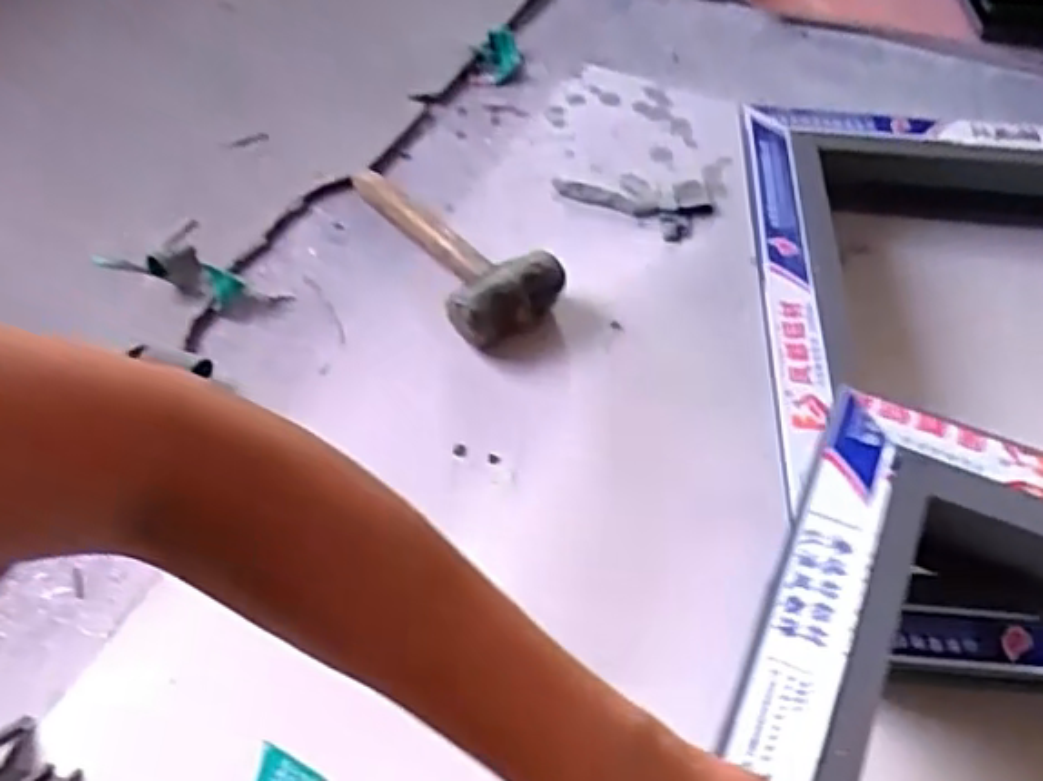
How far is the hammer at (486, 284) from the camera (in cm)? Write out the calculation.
Opposite edges: (350, 179), (566, 278)
Real size parallel to the image plane: about 21.3 cm
Apparent size = sqrt((566 - 350)^2 + (278 - 179)^2) = 238 px
Focal length: about 1020 px
Distance from the camera = focal length * real size / apparent size = 1020 * 21.3 / 238 = 91.3 cm
